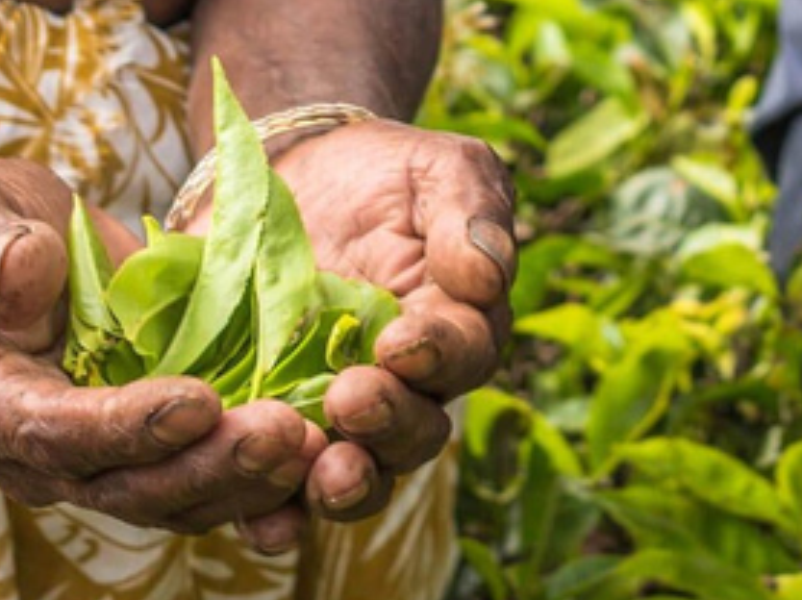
Depth comparison of the spot at (263, 18) and the spot at (376, 428): the farther is the spot at (263, 18).
The handful of tea leaves @ (223, 292) appears at a camera distance of 108 cm.
The z-distance from the camera to the spot at (122, 307) is 107 cm.
The spot at (347, 376) has a depth from the camera of 105 cm.
The spot at (347, 376) and the handful of tea leaves @ (223, 292) are 5 cm apart.
The spot at (376, 428) and the spot at (122, 307) sit about 8 cm from each other.
